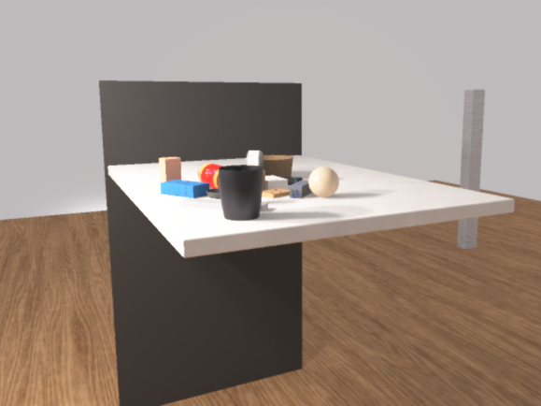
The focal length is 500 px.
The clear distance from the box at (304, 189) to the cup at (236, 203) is 165mm.
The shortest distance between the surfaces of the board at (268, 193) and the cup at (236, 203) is 148mm.
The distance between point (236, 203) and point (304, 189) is 258mm.
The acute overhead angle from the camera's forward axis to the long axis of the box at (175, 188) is 55 degrees.
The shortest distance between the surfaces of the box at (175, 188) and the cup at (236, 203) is 179mm.
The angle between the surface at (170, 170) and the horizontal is 90 degrees.
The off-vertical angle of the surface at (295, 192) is 0 degrees.
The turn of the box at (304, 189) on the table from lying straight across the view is 69 degrees.
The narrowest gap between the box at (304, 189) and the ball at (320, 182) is 8mm.
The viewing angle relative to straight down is 79 degrees.
